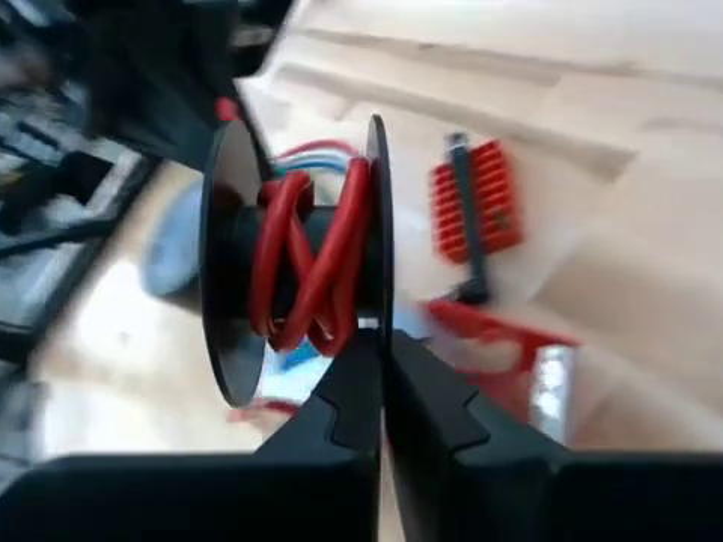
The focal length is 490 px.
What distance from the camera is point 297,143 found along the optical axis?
450mm

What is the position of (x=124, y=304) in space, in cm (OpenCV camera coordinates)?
(-27.2, 3.9, 54.1)

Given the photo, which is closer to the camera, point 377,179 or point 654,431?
point 377,179

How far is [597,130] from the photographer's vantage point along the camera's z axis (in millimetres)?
259

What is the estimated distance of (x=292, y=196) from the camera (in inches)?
4.36

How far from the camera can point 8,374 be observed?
68.1cm

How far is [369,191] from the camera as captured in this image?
0.110 metres

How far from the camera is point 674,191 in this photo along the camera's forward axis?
0.223 m

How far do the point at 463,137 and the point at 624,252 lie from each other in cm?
11.1

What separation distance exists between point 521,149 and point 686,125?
0.258 ft

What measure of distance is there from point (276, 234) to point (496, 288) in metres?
0.175

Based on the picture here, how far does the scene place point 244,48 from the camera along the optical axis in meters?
0.268

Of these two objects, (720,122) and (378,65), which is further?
(378,65)

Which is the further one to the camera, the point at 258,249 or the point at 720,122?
the point at 720,122

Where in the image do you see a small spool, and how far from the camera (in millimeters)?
[297, 258], 106 millimeters

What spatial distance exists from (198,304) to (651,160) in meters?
0.290

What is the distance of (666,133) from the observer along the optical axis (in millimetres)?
236

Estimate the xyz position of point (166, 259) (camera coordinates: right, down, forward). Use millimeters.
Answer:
(-147, -9, 356)
